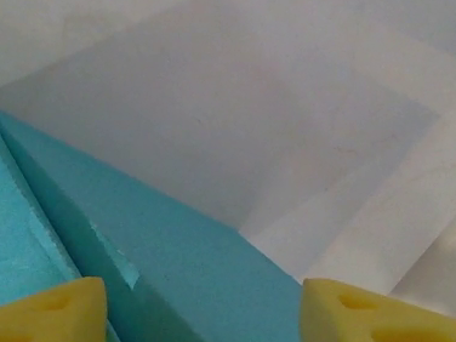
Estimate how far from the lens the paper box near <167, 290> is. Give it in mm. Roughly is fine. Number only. 102
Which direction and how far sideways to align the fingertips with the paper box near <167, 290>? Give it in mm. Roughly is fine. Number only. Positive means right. -7
